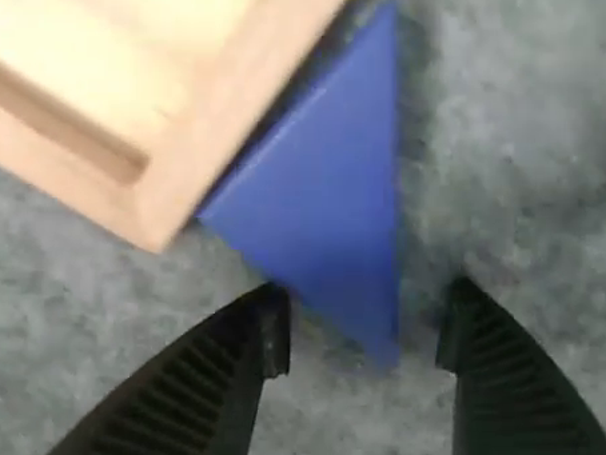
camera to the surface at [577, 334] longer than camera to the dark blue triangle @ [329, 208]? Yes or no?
yes
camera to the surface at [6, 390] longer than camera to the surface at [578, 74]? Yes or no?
yes
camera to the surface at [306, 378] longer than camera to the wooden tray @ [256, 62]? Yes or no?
yes
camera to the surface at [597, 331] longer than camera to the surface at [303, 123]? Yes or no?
yes
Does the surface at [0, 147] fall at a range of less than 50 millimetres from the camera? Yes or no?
no
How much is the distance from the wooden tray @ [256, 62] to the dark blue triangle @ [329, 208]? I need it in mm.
27 millimetres
